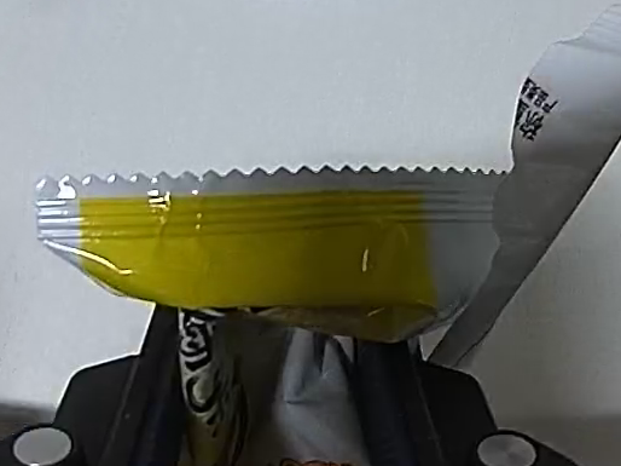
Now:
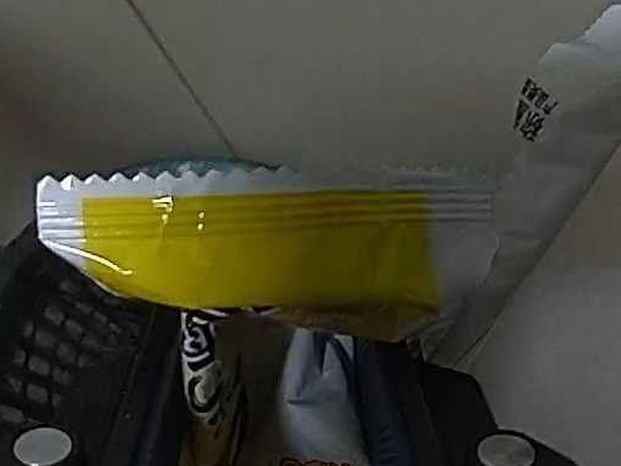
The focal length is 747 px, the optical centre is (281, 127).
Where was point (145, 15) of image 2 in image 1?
hidden
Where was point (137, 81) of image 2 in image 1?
hidden
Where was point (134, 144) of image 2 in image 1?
hidden
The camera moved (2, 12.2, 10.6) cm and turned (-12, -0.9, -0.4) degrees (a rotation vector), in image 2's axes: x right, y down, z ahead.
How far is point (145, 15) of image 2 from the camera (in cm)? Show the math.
Match in image 1: hidden, so can't triangulate
Depth by eye: about 27.7 cm
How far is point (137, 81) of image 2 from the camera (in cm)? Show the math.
Match in image 1: hidden, so can't triangulate
Depth by eye: about 33.9 cm
